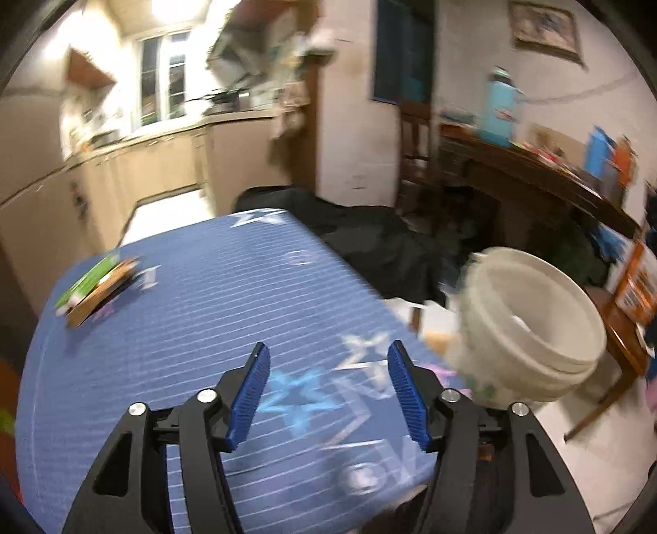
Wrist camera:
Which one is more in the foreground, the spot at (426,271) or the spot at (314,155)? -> the spot at (426,271)
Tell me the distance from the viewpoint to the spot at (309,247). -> 42.0 centimetres
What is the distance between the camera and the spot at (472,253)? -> 114.9 centimetres
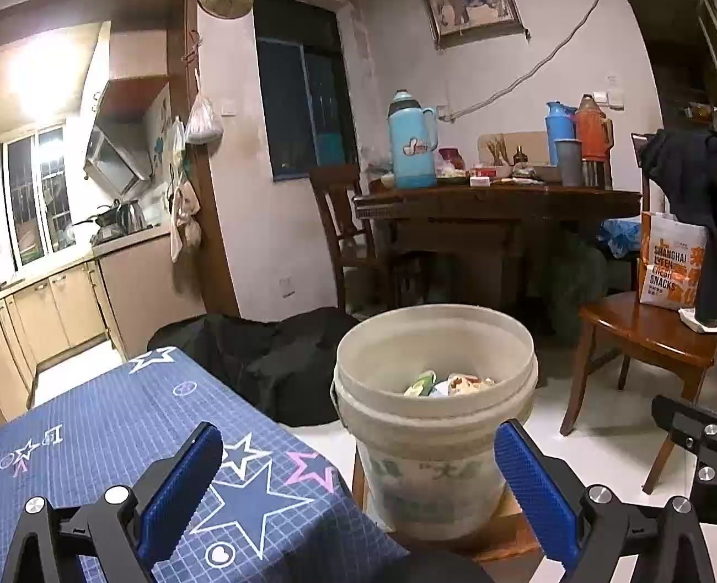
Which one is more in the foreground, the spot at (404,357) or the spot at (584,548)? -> the spot at (584,548)
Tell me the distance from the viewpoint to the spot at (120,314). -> 135.1 centimetres
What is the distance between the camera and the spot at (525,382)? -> 30.0 centimetres
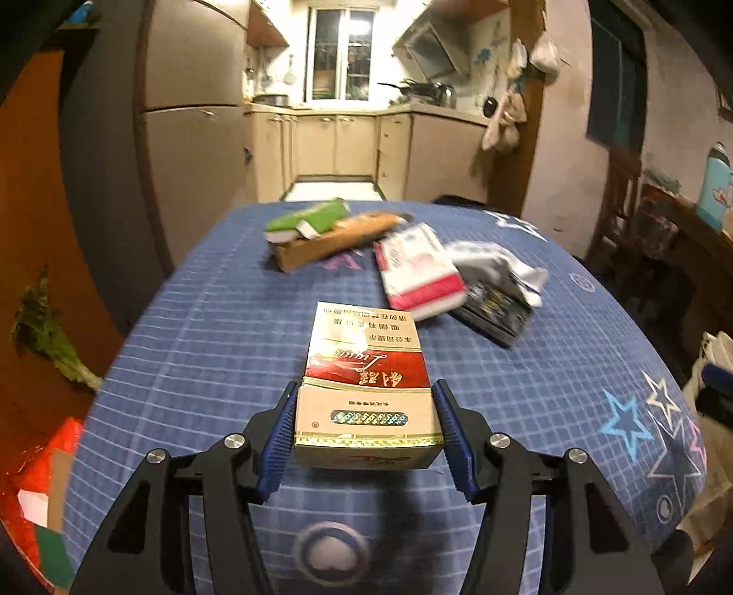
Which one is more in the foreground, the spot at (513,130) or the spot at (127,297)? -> the spot at (127,297)
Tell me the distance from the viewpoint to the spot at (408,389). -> 11.2 centimetres
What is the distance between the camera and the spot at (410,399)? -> 10.8 centimetres
